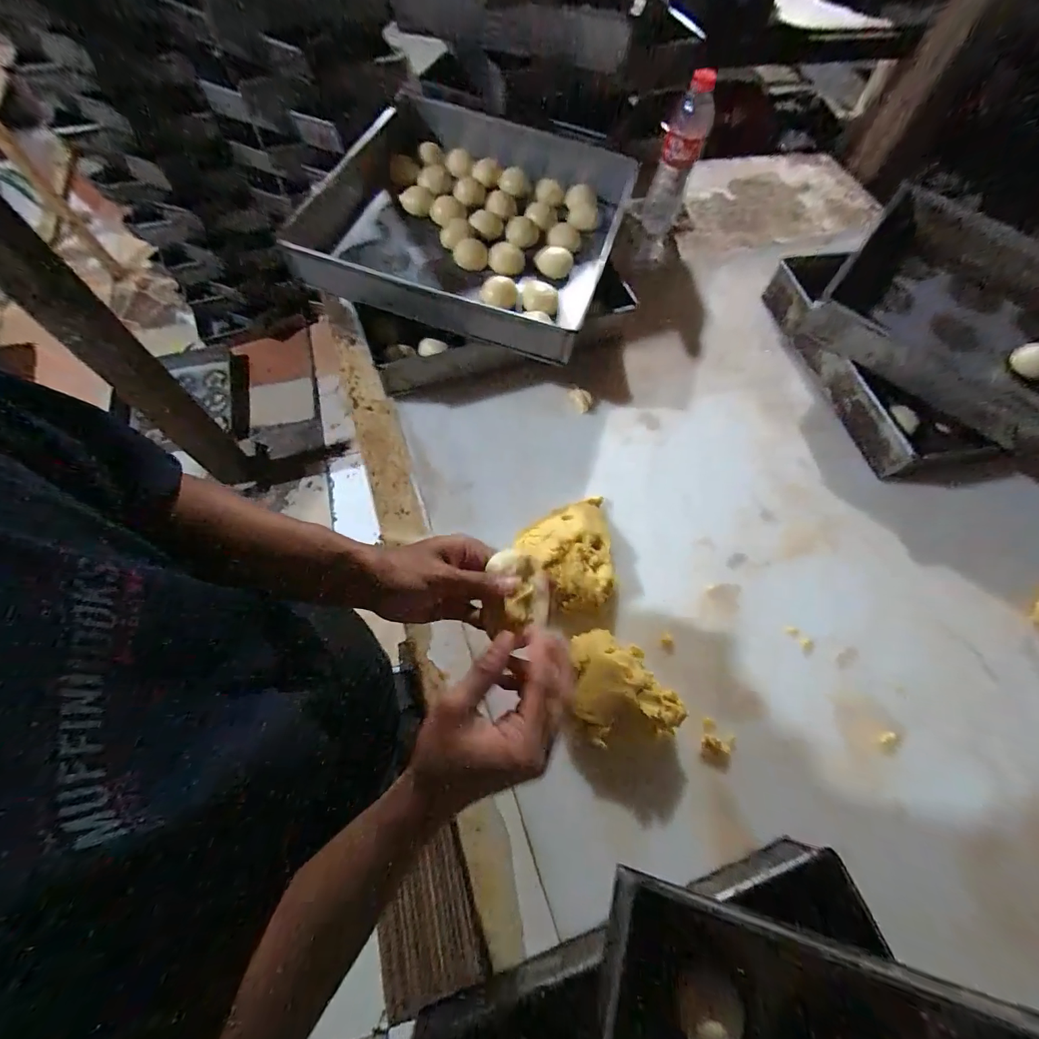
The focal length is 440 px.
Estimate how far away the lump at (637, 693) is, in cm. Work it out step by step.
Edges: (601, 629), (601, 746)
Physical size ≈ 13.2 cm
Size in the image = 746 - 629 = 117 px
Depth = focal length * physical size / size in the image = 440 * 13.2 / 117 = 49.6 cm
